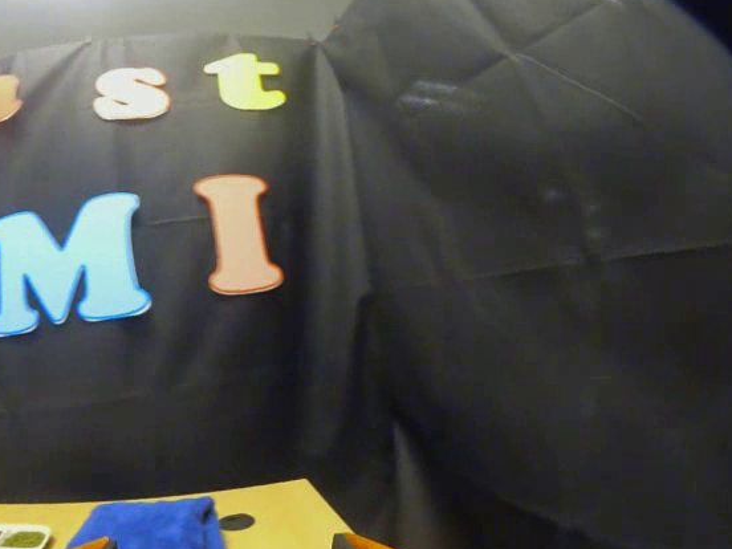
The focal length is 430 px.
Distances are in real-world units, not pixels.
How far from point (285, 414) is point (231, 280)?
0.251 metres

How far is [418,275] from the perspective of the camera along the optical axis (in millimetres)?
631

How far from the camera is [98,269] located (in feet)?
1.786

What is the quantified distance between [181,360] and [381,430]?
347 mm

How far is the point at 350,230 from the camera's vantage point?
0.691 meters

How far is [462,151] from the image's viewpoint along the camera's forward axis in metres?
0.583

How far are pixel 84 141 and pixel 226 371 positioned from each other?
0.513 meters

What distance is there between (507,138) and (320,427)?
57.0cm

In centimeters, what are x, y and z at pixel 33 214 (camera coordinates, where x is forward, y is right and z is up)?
(52.0, -50.0, 14.2)

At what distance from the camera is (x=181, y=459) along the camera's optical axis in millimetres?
524

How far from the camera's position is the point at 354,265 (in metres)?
0.682

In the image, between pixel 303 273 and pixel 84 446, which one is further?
pixel 303 273

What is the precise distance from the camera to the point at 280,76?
0.762 meters

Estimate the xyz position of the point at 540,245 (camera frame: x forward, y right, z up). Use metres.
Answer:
(0.506, 0.223, 0.051)

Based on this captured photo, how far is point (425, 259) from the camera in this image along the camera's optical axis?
0.626 meters

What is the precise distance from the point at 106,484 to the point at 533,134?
843 millimetres

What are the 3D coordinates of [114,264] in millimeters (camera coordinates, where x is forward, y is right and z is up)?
(556, -365, 30)

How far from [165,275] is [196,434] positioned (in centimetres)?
27.9

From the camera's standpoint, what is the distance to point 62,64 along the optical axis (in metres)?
0.584

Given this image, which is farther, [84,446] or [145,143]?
[145,143]
